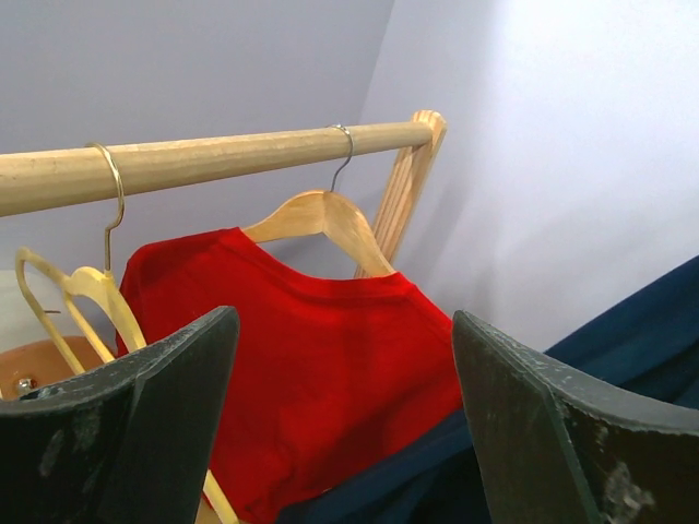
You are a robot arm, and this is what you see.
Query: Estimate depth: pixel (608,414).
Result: 70 millimetres
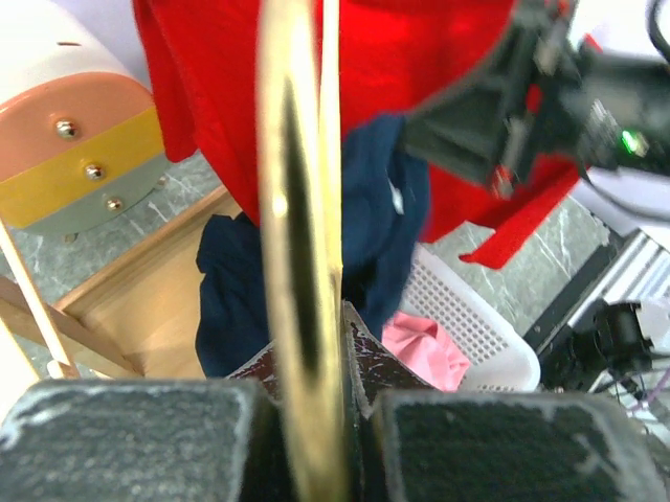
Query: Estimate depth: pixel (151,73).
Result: 456 millimetres
